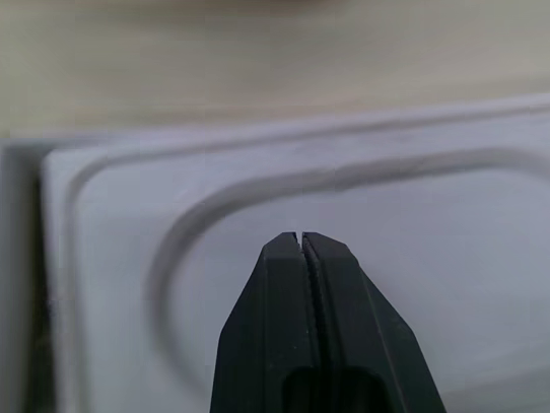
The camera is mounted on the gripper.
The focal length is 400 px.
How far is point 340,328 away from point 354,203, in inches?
2.2 in
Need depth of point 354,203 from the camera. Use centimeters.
11.2 cm
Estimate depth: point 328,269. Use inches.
2.9 in
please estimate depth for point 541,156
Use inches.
5.2 in
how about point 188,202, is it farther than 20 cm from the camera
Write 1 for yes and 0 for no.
0
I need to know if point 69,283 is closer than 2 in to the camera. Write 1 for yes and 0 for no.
0
